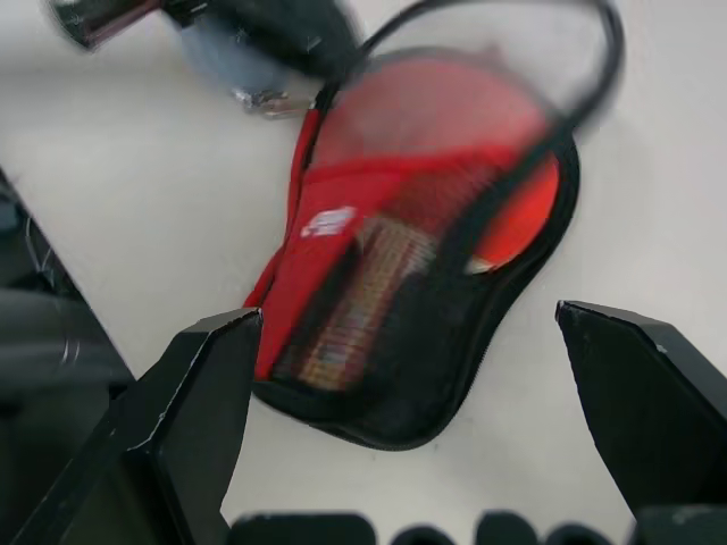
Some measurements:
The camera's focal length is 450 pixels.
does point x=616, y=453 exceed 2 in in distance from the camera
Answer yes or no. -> yes
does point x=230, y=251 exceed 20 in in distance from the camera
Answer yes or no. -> no
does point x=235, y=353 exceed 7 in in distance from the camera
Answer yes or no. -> no
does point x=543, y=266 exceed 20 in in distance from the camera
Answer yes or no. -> no
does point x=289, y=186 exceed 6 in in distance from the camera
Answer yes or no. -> yes
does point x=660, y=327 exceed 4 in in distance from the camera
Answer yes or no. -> no
